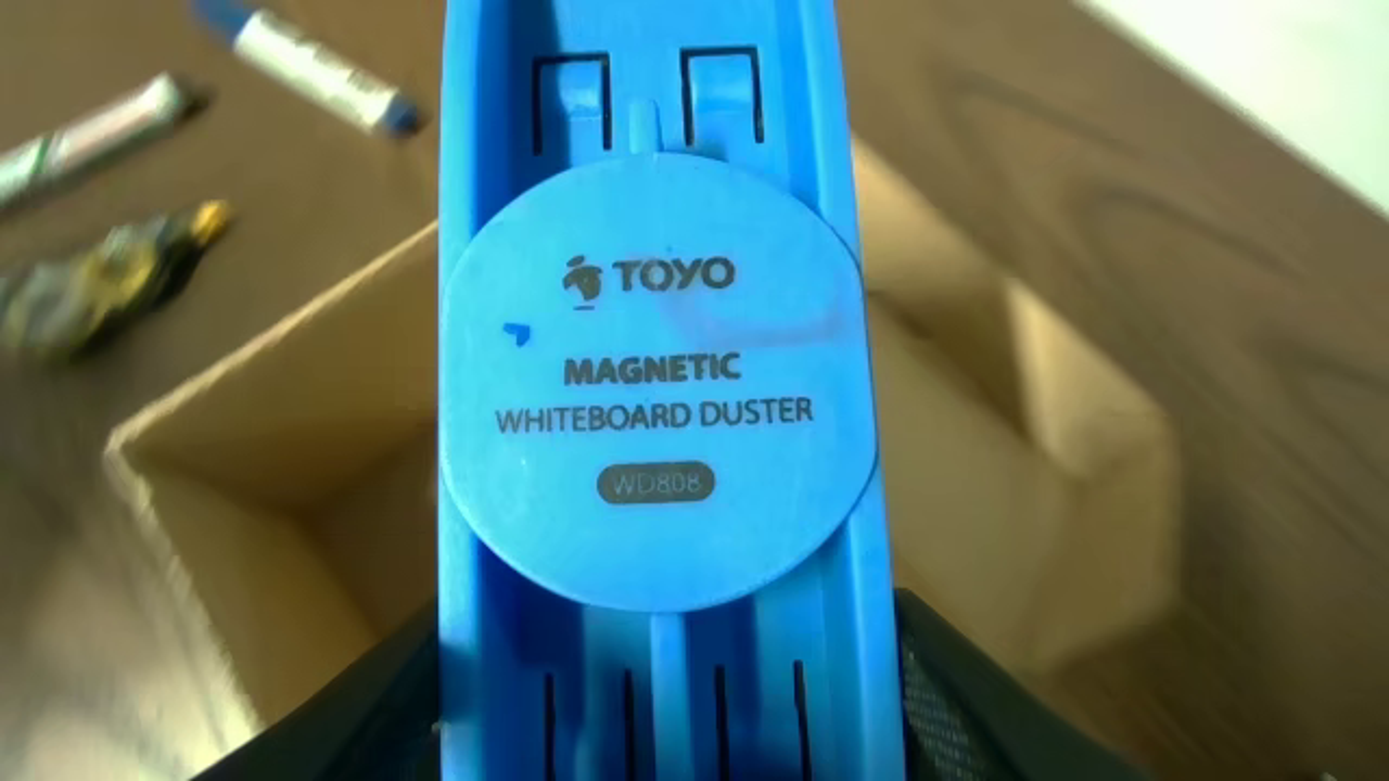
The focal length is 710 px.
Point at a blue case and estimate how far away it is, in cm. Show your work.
Position in the image: (667, 636)
Edges: (441, 390), (871, 390)
Span in pixels = 871 - 441 = 430 px
Real span: about 4.7 cm
Depth = focal length * real span / span in pixels = 710 * 4.7 / 430 = 7.8 cm
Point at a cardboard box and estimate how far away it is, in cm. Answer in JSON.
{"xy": [272, 465], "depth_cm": 23.2}
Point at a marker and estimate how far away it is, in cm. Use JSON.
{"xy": [296, 61], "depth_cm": 34.0}
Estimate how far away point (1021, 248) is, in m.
0.32
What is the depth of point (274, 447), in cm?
22.6
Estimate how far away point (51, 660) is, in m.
0.25
